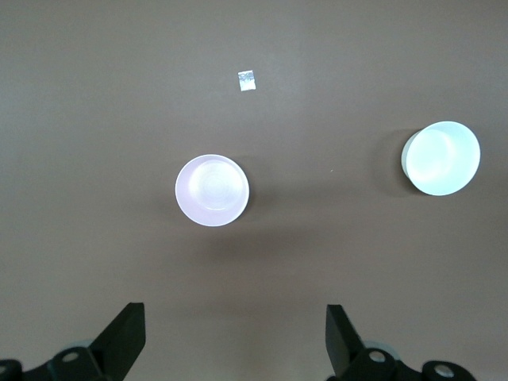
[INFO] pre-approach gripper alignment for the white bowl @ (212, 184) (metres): 0.068 left and 0.046 up
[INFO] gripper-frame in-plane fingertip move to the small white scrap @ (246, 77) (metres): 0.007 left and 0.223 up
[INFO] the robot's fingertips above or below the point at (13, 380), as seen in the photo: above
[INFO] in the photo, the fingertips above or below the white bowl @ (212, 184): below
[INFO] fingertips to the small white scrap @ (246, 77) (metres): 0.424
